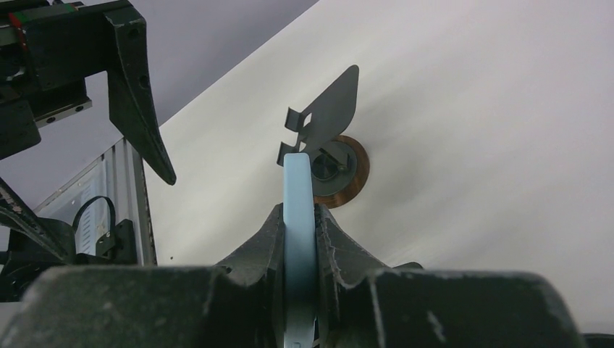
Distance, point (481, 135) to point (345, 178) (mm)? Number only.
141
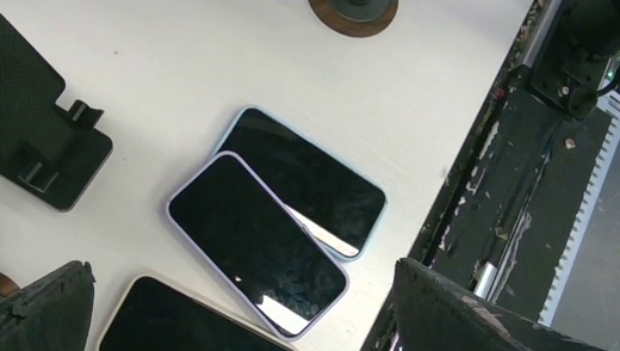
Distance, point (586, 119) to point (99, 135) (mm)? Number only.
480
